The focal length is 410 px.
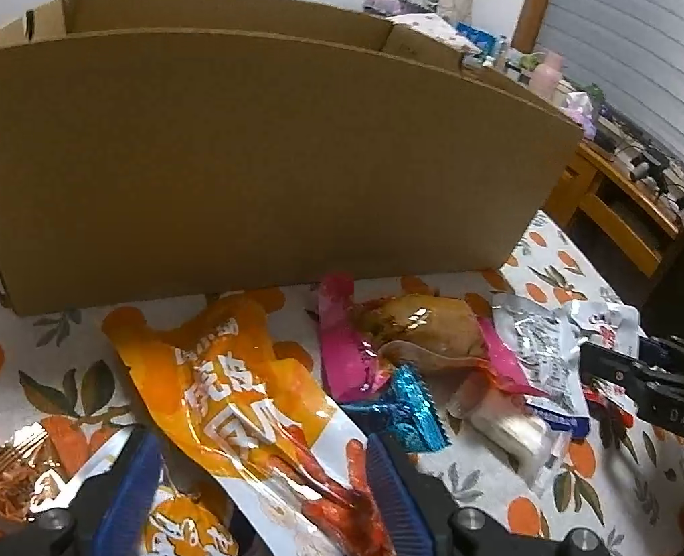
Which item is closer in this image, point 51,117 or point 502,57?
point 51,117

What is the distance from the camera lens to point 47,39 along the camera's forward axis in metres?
0.08

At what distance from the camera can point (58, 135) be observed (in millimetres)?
102

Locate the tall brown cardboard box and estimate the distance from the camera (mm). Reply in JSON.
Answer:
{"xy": [241, 153], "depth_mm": 139}

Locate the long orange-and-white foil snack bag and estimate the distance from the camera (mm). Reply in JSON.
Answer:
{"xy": [261, 421], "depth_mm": 128}

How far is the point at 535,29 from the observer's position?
1525mm

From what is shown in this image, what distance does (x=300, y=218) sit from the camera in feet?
0.57

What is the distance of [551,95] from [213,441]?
5.742 feet

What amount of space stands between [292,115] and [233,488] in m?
0.12

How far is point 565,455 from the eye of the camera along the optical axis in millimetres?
179

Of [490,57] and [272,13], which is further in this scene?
[490,57]

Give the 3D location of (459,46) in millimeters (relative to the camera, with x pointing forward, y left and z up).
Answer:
(1589, -566, 1037)

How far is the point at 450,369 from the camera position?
172 mm

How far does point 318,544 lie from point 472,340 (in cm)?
10.8

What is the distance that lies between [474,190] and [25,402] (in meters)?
0.23

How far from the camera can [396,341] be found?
6.49 inches

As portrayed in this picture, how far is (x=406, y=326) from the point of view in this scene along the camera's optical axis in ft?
0.55

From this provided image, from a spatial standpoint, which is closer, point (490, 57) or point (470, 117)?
point (470, 117)

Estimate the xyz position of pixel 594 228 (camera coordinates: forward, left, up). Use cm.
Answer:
(120.6, -86.8, 19.1)
